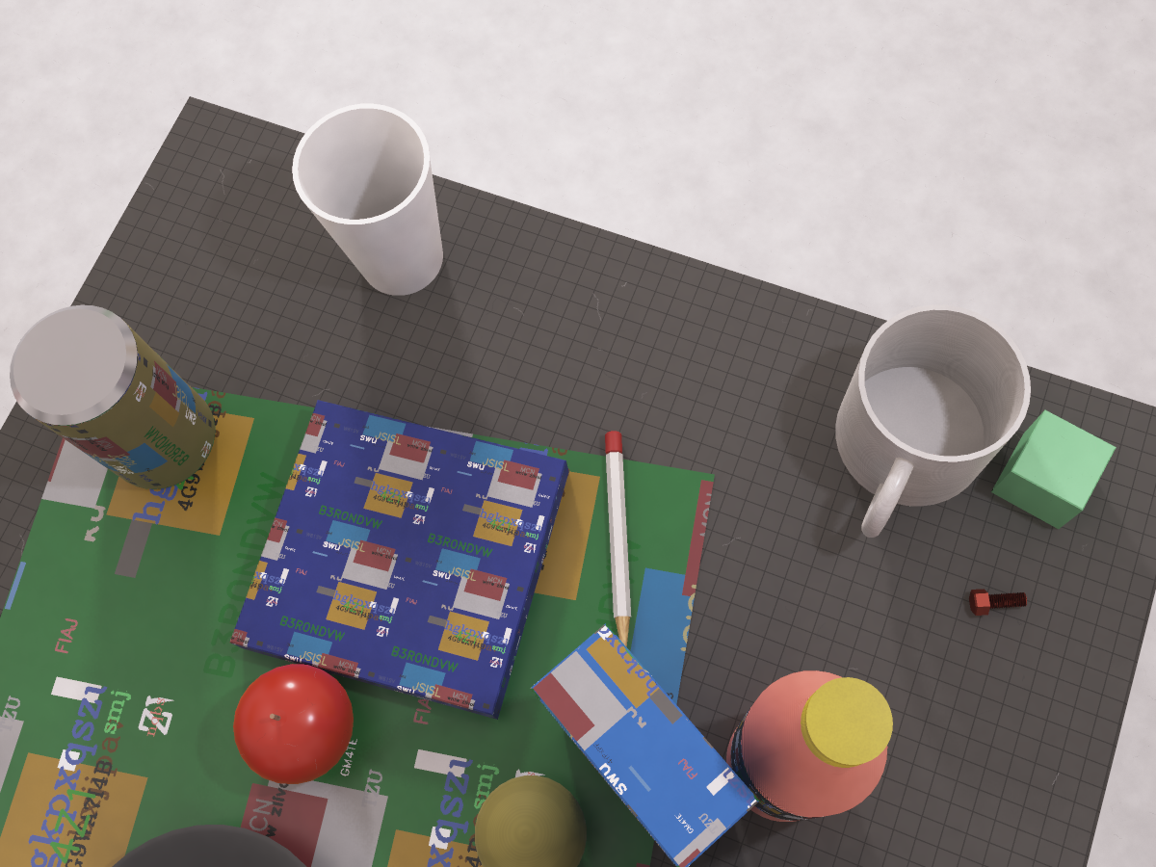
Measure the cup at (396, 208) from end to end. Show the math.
Actual size ≈ 11.5 cm
Edge pixels: (323, 117), (441, 264)
Apparent size = √((441 - 323)² + (264 - 117)²) = 189 px
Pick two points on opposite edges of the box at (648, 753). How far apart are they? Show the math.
Actual size ≈ 9.0 cm
Edge pixels: (565, 657), (720, 836)
Apparent size = √((720 - 565)² + (836 - 657)²) = 237 px
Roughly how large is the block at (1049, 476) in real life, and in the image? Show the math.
Actual size ≈ 5.3 cm
Edge pixels: (1030, 512), (1077, 427)
Apparent size = √((1077 - 1030)² + (512 - 427)²) = 97 px
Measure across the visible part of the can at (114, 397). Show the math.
Actual size ≈ 6.2 cm
Edge pixels: (71, 442), (157, 354)
Apparent size = √((157 - 71)² + (442 - 354)²) = 123 px
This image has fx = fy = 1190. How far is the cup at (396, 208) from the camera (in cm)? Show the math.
Distance from the camera = focal length · actual size / apparent size = 1190 · 11.5 / 189 = 72.4 cm
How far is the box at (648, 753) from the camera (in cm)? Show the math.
Distance from the camera = focal length · actual size / apparent size = 1190 · 9.0 / 237 = 45.2 cm
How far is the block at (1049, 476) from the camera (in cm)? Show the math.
Distance from the camera = focal length · actual size / apparent size = 1190 · 5.3 / 97 = 65.0 cm
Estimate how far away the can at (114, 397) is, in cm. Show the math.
Distance from the camera = focal length · actual size / apparent size = 1190 · 6.2 / 123 = 60.0 cm
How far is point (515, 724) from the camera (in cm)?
65.1
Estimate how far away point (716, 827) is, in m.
0.456
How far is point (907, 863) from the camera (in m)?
0.617
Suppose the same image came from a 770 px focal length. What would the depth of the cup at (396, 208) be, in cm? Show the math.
Distance from the camera = focal length · actual size / apparent size = 770 · 11.5 / 189 = 46.9 cm
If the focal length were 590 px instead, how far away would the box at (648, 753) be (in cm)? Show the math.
Distance from the camera = focal length · actual size / apparent size = 590 · 9.0 / 237 = 22.4 cm
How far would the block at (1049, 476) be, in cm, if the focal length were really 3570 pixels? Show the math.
Distance from the camera = focal length · actual size / apparent size = 3570 · 5.3 / 97 = 195.1 cm
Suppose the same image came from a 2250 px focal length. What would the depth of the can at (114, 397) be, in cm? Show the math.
Distance from the camera = focal length · actual size / apparent size = 2250 · 6.2 / 123 = 113.4 cm
